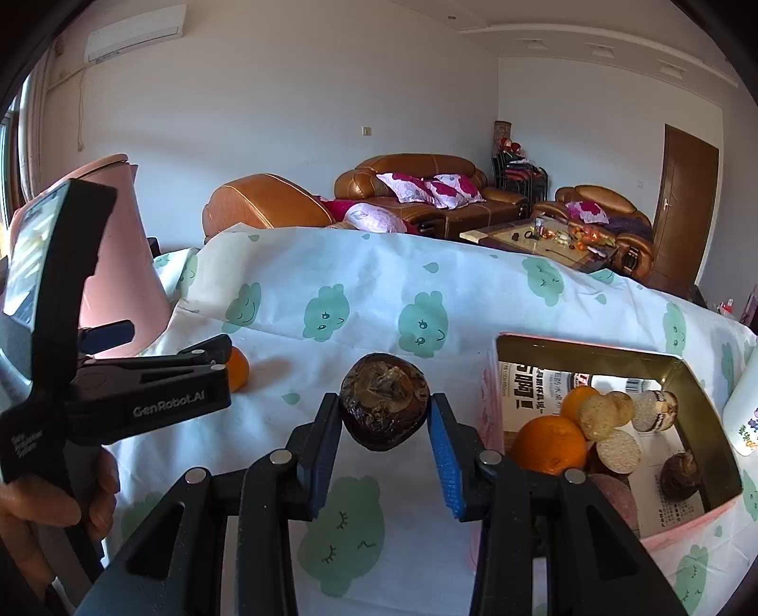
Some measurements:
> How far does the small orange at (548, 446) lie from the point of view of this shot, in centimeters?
12.6
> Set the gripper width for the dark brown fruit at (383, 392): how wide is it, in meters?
0.038
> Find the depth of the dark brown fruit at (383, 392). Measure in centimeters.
11.2
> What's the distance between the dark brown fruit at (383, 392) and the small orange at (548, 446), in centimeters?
9.6
